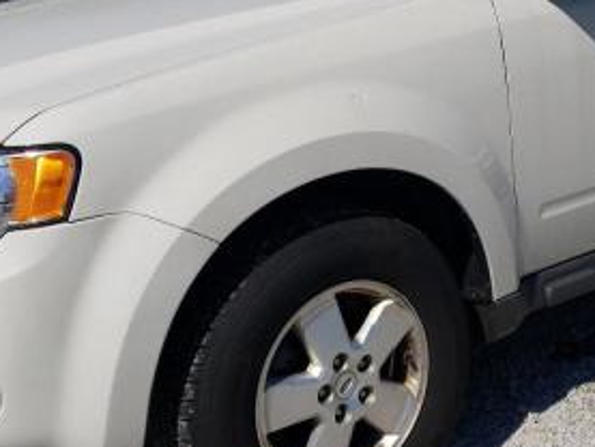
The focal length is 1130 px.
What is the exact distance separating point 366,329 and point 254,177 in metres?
0.54

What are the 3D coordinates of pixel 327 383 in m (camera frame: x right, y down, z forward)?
(0.07, 0.38, 2.75)

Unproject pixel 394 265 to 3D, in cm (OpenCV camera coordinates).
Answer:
(24, 10, 279)

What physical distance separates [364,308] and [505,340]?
141cm

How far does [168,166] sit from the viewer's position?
245cm

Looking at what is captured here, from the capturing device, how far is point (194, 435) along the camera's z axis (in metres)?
2.57

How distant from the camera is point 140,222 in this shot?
2405 mm

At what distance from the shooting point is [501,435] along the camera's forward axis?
3421 mm

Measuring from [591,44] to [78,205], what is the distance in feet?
4.99

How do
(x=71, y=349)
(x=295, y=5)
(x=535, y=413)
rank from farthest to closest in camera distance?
(x=535, y=413), (x=295, y=5), (x=71, y=349)

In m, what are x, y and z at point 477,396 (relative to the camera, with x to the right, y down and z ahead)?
(0.59, 0.56, 3.69)

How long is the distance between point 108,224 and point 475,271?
1.09m

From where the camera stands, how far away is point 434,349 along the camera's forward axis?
2930mm

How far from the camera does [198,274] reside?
2.50 m

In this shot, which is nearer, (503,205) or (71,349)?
(71,349)

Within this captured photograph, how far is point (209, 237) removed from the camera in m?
2.45

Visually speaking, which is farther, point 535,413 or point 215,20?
point 535,413

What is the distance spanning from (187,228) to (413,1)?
89cm

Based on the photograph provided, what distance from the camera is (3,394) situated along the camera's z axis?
2398 millimetres

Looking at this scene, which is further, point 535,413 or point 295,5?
point 535,413

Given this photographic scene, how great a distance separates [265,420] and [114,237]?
60 cm

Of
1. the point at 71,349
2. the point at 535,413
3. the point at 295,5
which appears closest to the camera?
the point at 71,349

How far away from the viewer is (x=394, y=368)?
9.73 ft
